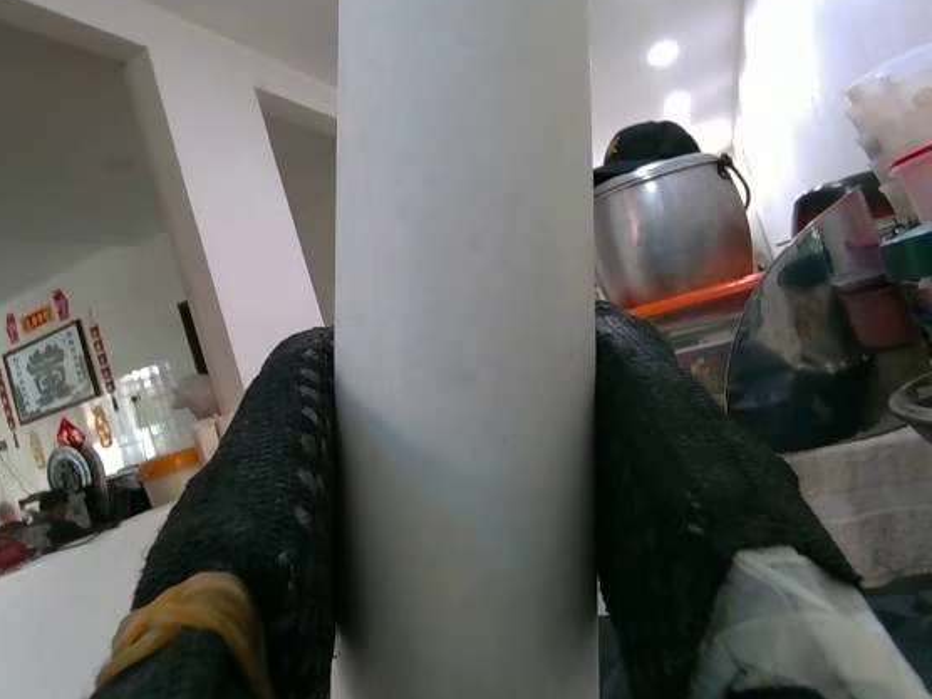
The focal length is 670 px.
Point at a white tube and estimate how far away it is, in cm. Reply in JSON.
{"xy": [465, 193], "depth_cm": 6.8}
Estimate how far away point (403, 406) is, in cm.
7.0
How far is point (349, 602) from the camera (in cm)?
7.5
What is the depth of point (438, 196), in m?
0.069
